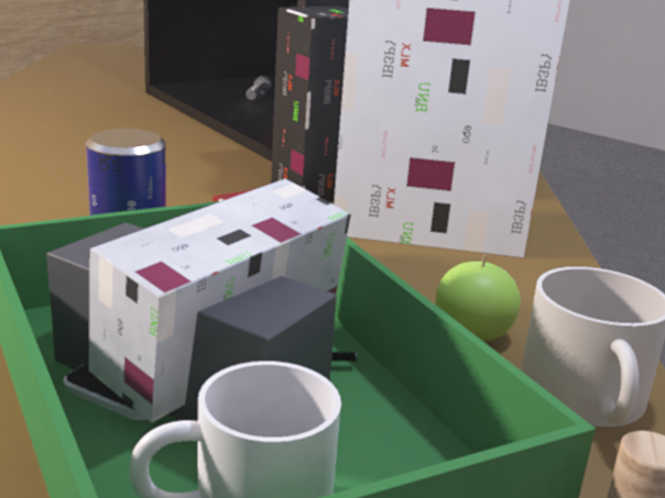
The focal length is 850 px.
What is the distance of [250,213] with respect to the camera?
1.900ft

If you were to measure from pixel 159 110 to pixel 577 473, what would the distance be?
957mm

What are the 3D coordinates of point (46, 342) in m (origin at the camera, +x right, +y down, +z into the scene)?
(-0.214, 0.070, 0.633)

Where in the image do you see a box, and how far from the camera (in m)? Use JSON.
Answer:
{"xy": [308, 97], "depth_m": 0.895}

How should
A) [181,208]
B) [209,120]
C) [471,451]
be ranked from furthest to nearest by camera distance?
[209,120], [181,208], [471,451]

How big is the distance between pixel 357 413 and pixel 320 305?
0.09 meters

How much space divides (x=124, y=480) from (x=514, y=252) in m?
0.48

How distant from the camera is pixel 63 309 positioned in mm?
585

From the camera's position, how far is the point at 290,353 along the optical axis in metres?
0.52

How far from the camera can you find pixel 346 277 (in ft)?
2.20

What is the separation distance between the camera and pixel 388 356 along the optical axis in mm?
629

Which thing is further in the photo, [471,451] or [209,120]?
[209,120]

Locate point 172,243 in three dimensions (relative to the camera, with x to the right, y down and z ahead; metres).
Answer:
(-0.100, -0.003, 0.531)

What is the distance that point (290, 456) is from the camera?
0.42 m

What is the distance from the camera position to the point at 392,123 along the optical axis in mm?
818

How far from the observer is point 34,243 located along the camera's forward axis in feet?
2.16

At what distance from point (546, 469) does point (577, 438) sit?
0.02 meters

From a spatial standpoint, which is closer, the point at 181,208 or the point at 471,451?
the point at 471,451

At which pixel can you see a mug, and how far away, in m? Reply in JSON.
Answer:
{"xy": [596, 346], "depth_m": 0.568}
